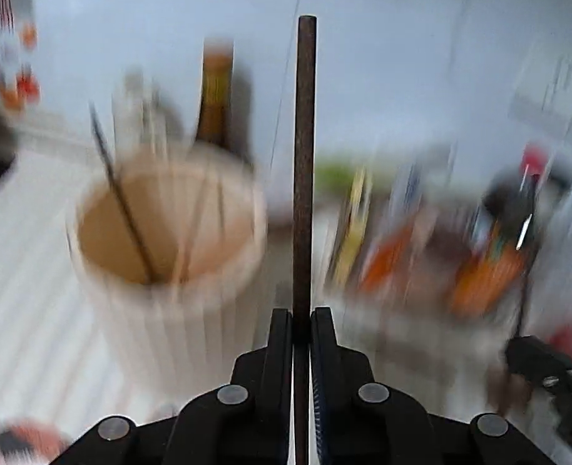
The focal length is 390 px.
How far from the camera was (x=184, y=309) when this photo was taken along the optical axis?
0.230 metres

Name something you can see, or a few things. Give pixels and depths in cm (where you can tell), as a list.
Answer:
- cream ribbed holder (164, 269): 38.6 cm
- dark brown chopstick (305, 169)
- striped tablecloth (1, 313): 37.8 cm

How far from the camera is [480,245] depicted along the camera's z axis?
40.2 cm

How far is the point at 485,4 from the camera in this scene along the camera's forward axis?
30.7 centimetres

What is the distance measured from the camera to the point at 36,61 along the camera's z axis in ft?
1.535

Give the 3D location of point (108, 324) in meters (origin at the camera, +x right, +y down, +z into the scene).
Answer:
(-0.136, 0.071, 0.266)

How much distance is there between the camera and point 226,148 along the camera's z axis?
464mm

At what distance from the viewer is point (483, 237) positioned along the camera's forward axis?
404mm

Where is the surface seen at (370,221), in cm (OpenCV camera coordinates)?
(8.7, -1.1, 38.9)

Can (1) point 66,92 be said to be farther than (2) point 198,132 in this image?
Yes

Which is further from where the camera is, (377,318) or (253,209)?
(377,318)

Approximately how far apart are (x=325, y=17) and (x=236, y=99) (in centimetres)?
15.9

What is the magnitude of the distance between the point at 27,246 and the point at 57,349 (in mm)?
169

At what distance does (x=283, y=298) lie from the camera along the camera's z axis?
1.543 ft

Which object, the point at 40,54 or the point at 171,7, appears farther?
the point at 40,54

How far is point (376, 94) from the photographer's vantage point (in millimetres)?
422

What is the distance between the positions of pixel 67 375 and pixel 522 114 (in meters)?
0.610

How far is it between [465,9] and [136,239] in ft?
1.312
